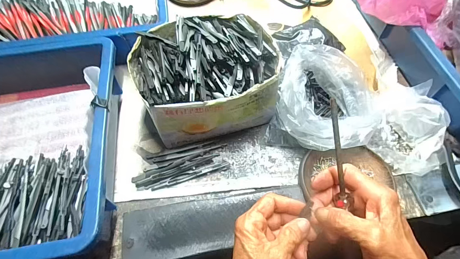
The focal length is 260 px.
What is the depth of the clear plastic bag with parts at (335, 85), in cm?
34.1
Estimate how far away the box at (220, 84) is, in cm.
35.5
